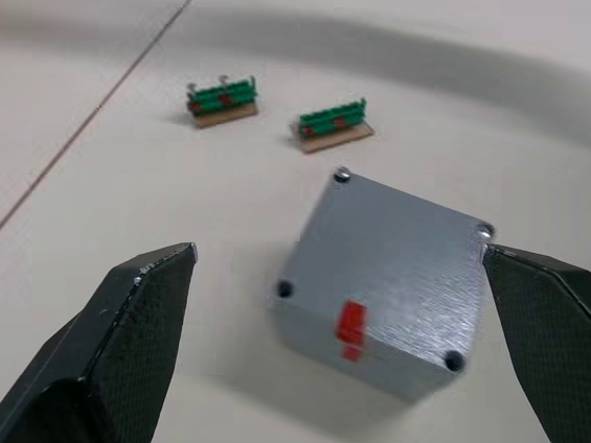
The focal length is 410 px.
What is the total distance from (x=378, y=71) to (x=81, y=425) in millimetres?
273

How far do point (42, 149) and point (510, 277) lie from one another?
24.0cm

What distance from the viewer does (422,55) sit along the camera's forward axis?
291 millimetres

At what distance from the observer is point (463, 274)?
0.473 ft

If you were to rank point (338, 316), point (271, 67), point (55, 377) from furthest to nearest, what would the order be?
point (271, 67) → point (338, 316) → point (55, 377)

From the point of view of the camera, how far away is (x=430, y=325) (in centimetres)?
13.3

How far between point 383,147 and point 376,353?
0.456 ft

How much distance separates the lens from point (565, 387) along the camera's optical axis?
2.71 inches

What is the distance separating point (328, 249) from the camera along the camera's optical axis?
0.147m

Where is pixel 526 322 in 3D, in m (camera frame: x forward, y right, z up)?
(0.082, 0.047, -0.020)

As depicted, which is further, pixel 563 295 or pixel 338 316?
pixel 338 316

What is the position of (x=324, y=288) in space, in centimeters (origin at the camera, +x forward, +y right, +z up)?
(13.8, 1.0, -2.3)

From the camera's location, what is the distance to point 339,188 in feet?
0.536

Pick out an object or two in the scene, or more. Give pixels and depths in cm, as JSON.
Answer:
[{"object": "lid", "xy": [389, 267], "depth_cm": 14.5}]

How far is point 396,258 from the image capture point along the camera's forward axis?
14.7 centimetres

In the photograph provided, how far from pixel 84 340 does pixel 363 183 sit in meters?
0.125

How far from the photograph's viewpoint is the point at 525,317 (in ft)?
0.269
